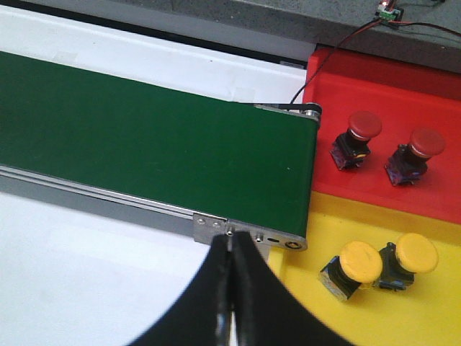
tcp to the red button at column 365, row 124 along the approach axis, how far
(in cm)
About 30.1cm

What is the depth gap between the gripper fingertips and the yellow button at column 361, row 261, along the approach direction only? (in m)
About 0.172m

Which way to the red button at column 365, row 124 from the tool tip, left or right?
Right

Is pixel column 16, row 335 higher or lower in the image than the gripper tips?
Lower

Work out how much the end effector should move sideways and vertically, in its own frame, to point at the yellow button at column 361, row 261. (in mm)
115mm to the right and 122mm down

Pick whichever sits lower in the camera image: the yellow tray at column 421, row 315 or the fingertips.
The yellow tray at column 421, row 315

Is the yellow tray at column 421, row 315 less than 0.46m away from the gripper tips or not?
Yep

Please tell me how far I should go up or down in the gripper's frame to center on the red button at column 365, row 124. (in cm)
2.9cm down

